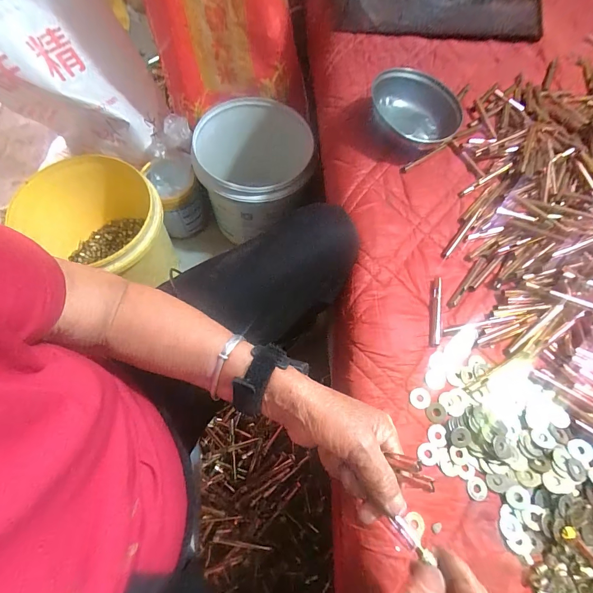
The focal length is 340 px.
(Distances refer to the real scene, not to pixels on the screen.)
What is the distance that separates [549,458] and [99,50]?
55.29 inches

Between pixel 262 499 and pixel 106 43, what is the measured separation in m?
1.256

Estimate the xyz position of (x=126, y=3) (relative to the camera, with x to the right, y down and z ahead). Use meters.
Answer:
(-0.770, -1.325, 1.551)

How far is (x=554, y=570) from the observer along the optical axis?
33.4cm

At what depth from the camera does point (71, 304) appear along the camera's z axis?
0.264m

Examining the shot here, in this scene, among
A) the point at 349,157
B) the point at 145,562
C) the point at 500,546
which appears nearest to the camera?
the point at 145,562

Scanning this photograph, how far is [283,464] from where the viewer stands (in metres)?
0.592

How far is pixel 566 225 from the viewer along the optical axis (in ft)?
1.511

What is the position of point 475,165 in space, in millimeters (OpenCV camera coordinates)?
(276, -202, 529)

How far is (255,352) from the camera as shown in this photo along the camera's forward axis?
0.309 metres

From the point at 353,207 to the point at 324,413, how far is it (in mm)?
312

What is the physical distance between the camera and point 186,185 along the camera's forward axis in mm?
871

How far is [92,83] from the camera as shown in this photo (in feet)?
2.699

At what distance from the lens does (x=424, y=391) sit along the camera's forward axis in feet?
1.292

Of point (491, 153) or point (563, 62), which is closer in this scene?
point (491, 153)

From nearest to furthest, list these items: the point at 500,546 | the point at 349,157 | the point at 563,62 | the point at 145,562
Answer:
the point at 145,562, the point at 500,546, the point at 349,157, the point at 563,62

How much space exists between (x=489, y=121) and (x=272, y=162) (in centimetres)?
54.7

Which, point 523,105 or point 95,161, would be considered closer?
point 523,105

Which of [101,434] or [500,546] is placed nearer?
[101,434]

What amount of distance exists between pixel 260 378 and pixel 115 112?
84.3 cm

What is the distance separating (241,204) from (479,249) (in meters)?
0.492

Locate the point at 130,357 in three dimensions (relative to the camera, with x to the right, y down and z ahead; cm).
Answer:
(-15.3, 5.6, 31.7)

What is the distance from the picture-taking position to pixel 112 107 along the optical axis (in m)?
0.824
